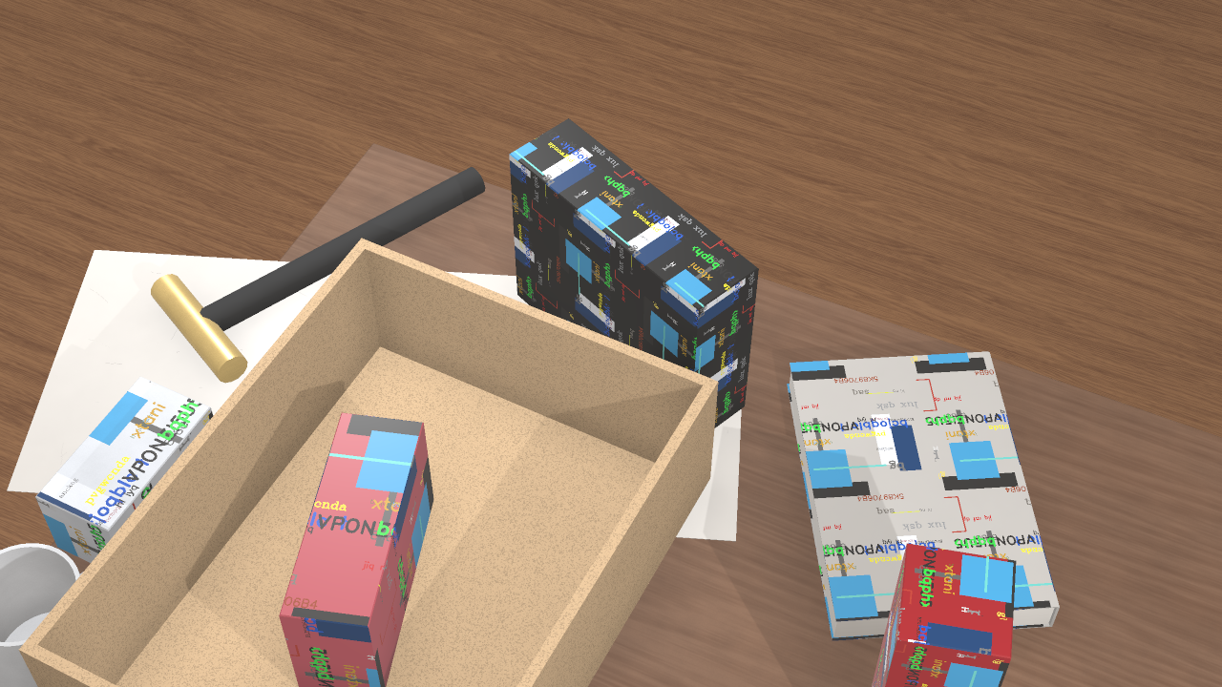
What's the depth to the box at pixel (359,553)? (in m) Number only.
1.17
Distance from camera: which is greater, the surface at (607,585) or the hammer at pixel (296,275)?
hammer at pixel (296,275)
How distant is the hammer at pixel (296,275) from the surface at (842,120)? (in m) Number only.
1.26
